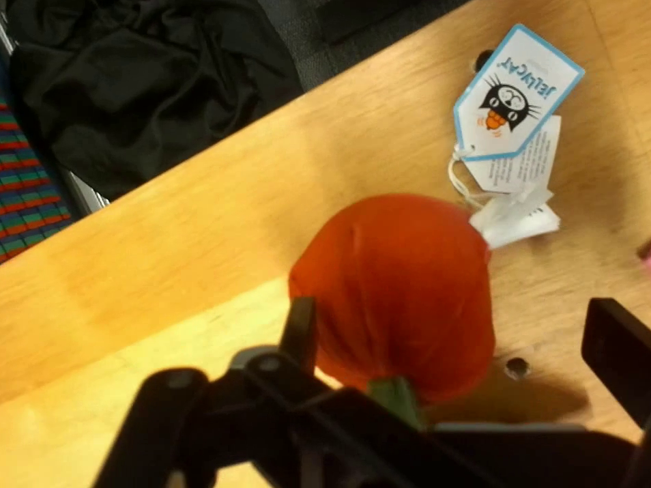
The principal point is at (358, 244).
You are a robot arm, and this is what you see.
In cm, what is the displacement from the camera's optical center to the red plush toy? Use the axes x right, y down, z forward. (1.0, 0.7, 15.2)
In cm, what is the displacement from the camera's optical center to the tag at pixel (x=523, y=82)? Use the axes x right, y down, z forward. (6.3, -6.2, 19.1)
